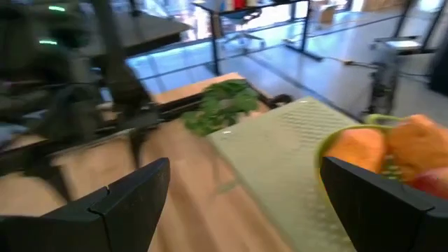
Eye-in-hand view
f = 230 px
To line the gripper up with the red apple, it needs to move 5 inches right.
